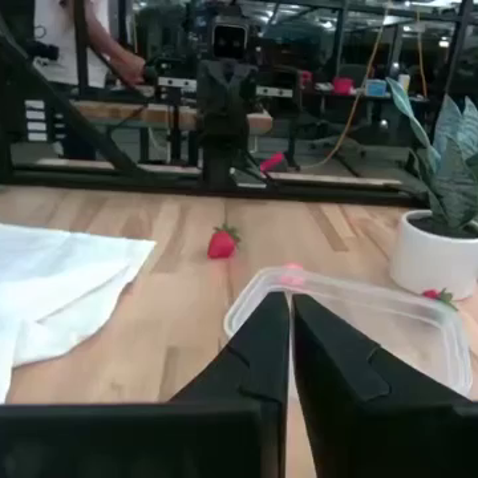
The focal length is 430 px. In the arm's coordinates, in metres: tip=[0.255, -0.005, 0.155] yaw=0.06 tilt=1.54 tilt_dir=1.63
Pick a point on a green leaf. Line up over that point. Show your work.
Green leaf: at (453, 185)
Spot straight below the gripper: below the image
Offset right in the image ~ 0.197 m
Offset up in the image ~ 0.343 m
Image right, in the arm's axes = (cos(yaw), sin(yaw)) = (cos(0.06), sin(0.06)) = (0.998, 0.060)
Image up, in the arm's axes = (-sin(yaw), cos(yaw)) = (-0.060, 0.998)
Move = offset right * image right + offset up * image up = 0.197 * (0.998, 0.060) + 0.343 * (-0.060, 0.998) = (0.176, 0.354) m
Goal = tip + move = (0.255, -0.005) + (0.176, 0.354) = (0.431, 0.349) m
Length of the move = sqrt(0.176**2 + 0.354**2) = 0.395 m
Lined up before moving (within 0.02 m)? 0.395 >= 0.02, so no
